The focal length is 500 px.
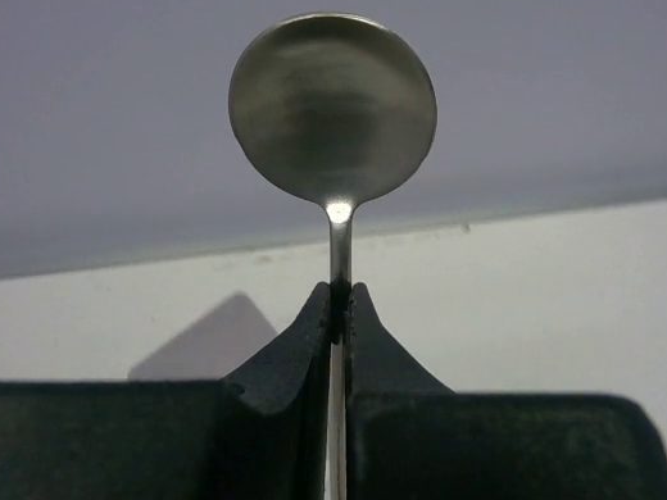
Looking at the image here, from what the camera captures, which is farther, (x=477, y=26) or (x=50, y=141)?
(x=50, y=141)

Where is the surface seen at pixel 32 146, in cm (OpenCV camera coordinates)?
(-27.1, -9.4, 46.5)

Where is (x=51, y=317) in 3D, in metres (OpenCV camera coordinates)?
(-0.274, 0.066, 0.505)

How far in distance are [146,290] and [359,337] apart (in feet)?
1.505

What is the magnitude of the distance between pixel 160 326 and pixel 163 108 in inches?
8.08

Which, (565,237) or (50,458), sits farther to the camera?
(565,237)

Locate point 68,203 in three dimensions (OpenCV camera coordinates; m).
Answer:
(-0.268, -0.048, 0.521)

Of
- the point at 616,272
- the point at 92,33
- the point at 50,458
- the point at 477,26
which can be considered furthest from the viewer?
the point at 616,272

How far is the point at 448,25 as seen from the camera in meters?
0.424

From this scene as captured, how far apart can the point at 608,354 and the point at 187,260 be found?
17.20 inches

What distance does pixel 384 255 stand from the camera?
1.794 feet

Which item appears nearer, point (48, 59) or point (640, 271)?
point (48, 59)

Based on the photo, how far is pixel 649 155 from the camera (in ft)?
1.939

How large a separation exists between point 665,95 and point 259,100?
56.5 cm

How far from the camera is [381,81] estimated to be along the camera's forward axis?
0.394ft

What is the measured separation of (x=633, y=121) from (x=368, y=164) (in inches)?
21.47

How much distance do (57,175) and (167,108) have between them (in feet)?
0.442

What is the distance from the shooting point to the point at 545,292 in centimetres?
51.1

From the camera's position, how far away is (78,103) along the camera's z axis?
0.437 meters

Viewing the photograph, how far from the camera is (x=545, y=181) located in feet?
1.973

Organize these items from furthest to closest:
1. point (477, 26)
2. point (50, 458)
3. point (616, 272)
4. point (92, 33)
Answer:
point (616, 272)
point (477, 26)
point (92, 33)
point (50, 458)

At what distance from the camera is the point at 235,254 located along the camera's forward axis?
551 millimetres

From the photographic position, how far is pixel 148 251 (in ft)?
1.852
